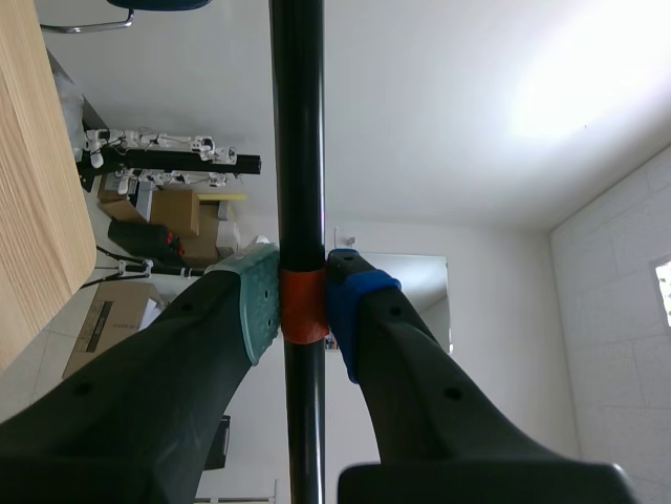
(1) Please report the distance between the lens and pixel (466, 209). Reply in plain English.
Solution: The estimated depth of pixel (466, 209) from the camera is 2432mm.
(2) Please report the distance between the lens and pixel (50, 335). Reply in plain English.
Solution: The estimated depth of pixel (50, 335) from the camera is 1743mm.
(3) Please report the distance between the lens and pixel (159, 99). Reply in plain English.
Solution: The estimated depth of pixel (159, 99) from the camera is 1637mm.
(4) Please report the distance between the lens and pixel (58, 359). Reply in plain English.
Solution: The estimated depth of pixel (58, 359) from the camera is 1799mm.
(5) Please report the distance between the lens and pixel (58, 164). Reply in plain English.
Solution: The estimated depth of pixel (58, 164) from the camera is 465mm.
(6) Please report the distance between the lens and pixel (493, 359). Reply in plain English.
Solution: The estimated depth of pixel (493, 359) from the camera is 2501mm.
